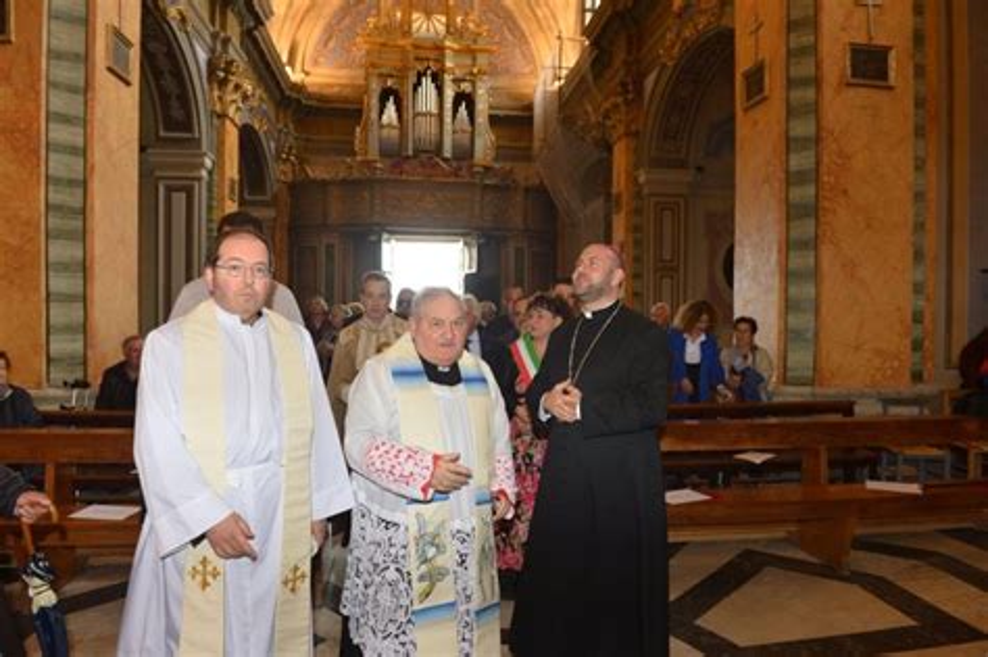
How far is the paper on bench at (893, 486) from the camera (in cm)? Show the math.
Endpoints: (865, 484), (923, 489)
Actual size ≈ 33.8 cm
Apparent size = √((923 - 865)² + (489 - 484)²) = 58 px
Focal length ≈ 870 px
Depth = focal length · actual size / apparent size = 870 · 33.8 / 58 = 507.0 cm
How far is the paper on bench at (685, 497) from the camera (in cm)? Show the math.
Endpoints: (665, 502), (710, 495)
Actual size ≈ 24.9 cm
Apparent size = √((710 - 665)² + (502 - 495)²) = 46 px
Depth = focal length · actual size / apparent size = 870 · 24.9 / 46 = 470.9 cm
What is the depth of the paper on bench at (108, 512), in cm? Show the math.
Endpoints: (73, 512), (138, 513)
Actual size ≈ 31.9 cm
Apparent size = √((138 - 73)² + (513 - 512)²) = 65 px
Depth = focal length · actual size / apparent size = 870 · 31.9 / 65 = 427.0 cm
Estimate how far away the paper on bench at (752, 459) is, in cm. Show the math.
Endpoints: (733, 457), (774, 457)
Actual size ≈ 26.7 cm
Apparent size = 774 - 733 = 41 px
Depth = focal length · actual size / apparent size = 870 · 26.7 / 41 = 566.6 cm
